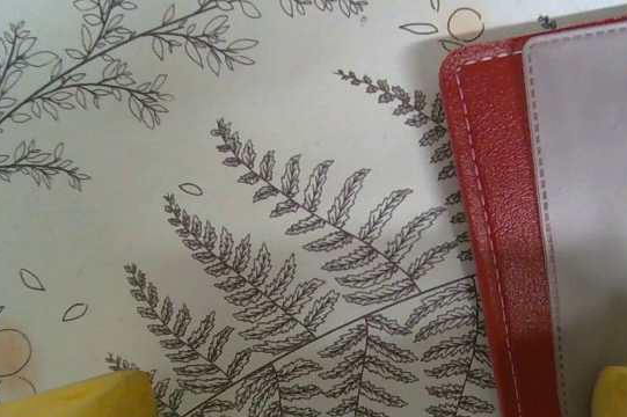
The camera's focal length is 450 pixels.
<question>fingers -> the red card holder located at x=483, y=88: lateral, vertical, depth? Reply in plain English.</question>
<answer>To bring the fingertips to the red card holder, the gripper must move 2.0 cm right, 5.7 cm up and 2.0 cm forward.</answer>
